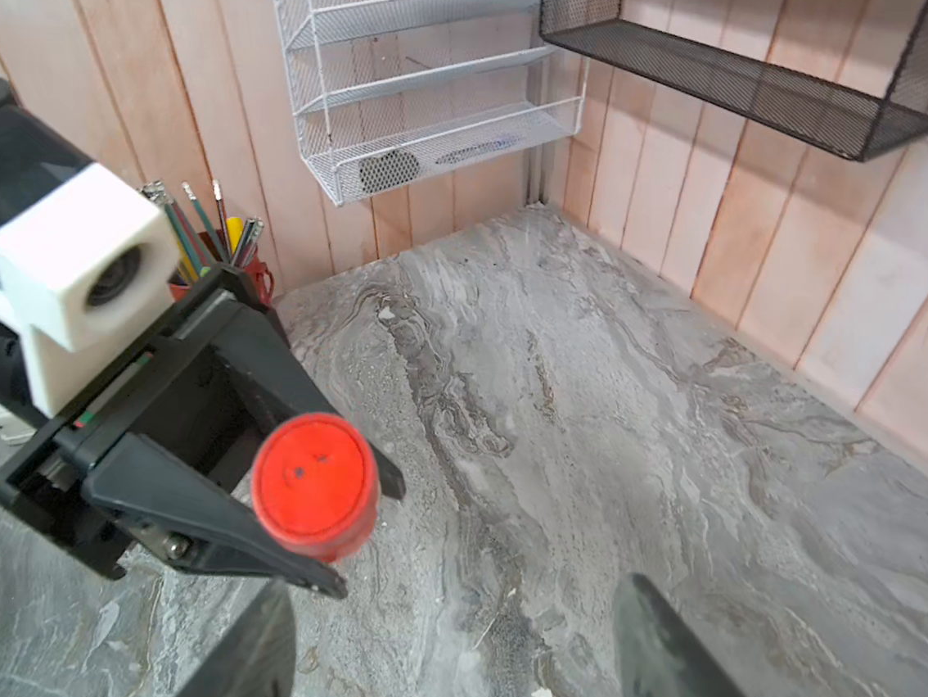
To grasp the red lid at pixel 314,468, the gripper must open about 33 millimeters.
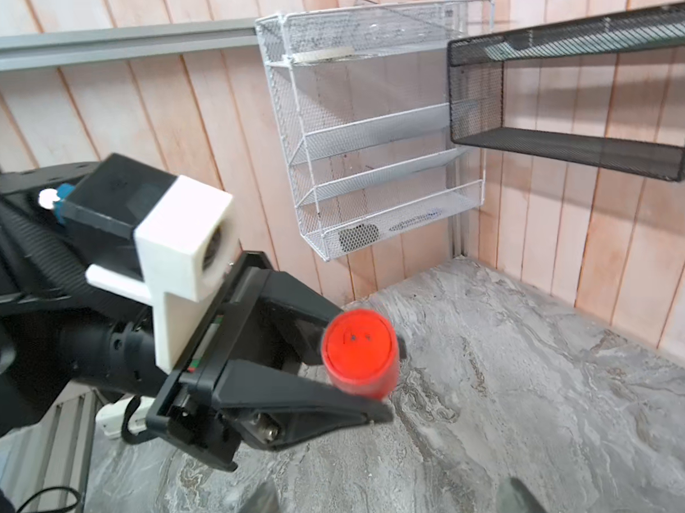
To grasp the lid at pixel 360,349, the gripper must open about 34 millimeters.
